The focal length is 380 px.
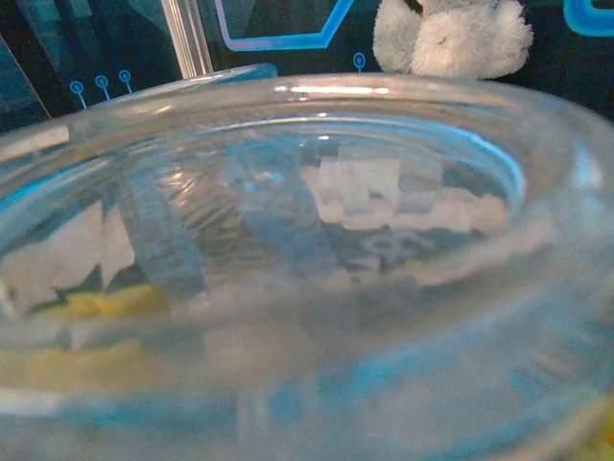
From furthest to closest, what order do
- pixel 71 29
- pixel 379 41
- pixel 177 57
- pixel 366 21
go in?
pixel 177 57 → pixel 71 29 → pixel 366 21 → pixel 379 41

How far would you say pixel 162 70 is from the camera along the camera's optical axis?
24.45 inches

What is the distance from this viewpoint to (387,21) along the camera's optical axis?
11.13 inches

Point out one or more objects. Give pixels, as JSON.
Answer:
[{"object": "clear tumbler", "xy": [307, 250]}]

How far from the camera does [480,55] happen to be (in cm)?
26.9

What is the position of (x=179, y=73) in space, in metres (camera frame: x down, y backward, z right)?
(-0.277, -0.643, -0.221)

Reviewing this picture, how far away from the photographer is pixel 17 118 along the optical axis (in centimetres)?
50.6

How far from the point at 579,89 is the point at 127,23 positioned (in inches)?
23.55

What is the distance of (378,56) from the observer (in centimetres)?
30.4

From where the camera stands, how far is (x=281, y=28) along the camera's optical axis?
0.50 meters

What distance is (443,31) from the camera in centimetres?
25.8

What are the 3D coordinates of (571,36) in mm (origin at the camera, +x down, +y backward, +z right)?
(-155, -292, 207)

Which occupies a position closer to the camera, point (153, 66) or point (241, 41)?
point (241, 41)

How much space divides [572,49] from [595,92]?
0.04 meters

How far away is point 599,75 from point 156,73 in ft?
1.95

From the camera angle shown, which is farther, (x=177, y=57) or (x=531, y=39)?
(x=177, y=57)

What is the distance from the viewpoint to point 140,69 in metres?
0.60

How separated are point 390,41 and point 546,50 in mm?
135
